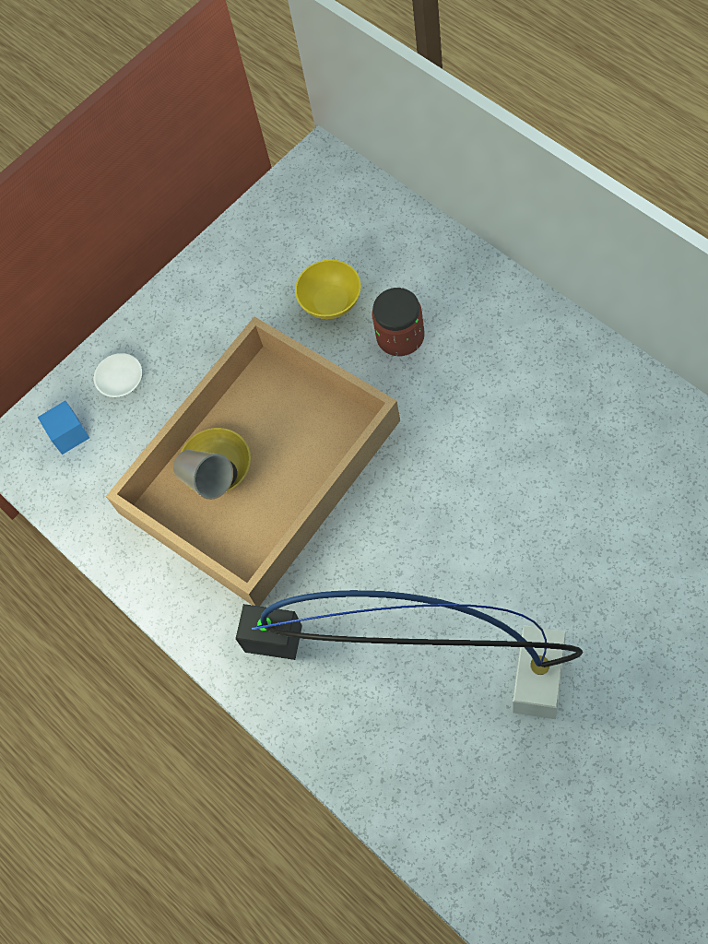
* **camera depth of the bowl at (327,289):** 2.22 m
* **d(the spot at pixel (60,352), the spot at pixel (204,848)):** 1.06 m
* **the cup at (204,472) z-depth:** 2.06 m
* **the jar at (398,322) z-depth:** 2.07 m
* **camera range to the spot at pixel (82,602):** 2.76 m
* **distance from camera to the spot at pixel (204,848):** 2.51 m
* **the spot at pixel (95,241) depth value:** 2.47 m
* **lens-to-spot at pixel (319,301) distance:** 2.21 m
